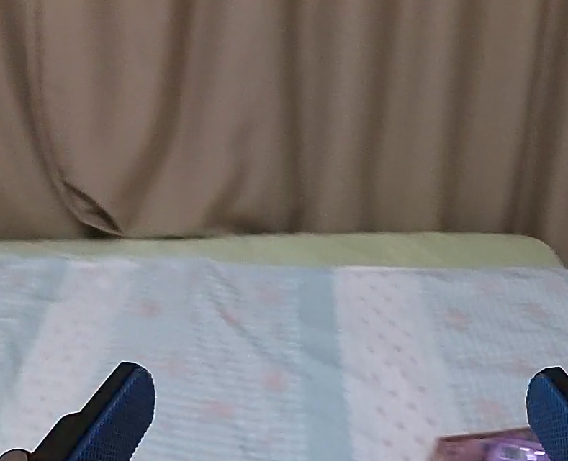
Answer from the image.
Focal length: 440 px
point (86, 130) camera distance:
689 mm
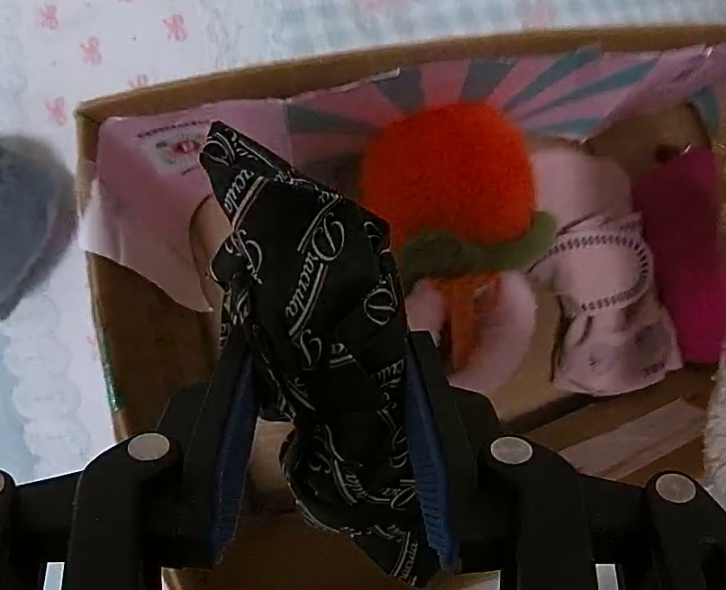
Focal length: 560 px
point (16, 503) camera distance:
64 mm
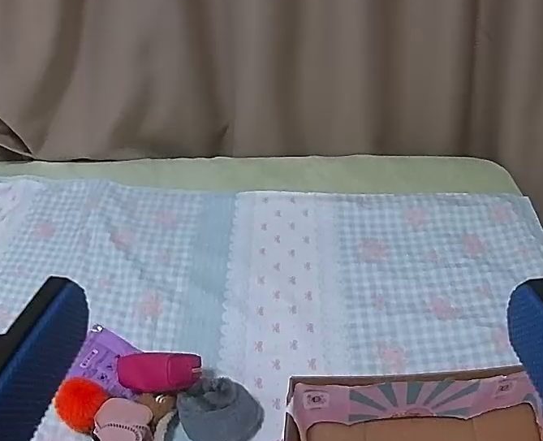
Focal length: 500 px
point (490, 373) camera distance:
489 mm
